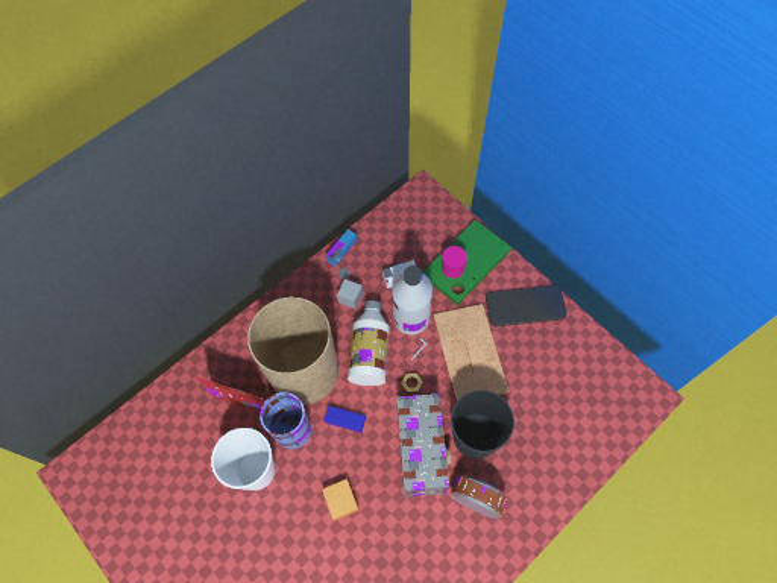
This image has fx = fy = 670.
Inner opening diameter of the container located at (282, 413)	6.3 cm
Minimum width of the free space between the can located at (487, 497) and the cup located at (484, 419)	3.5 cm
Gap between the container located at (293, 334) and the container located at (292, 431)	0.9 cm
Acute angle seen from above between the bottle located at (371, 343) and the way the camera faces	6 degrees
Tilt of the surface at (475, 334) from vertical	90 degrees
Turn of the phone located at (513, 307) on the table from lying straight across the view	6 degrees
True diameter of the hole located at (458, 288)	2.4 cm
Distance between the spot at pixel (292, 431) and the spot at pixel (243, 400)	12.5 cm
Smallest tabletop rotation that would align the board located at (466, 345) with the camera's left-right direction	78 degrees
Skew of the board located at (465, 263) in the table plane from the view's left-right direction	47 degrees
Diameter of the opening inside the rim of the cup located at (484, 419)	9.3 cm
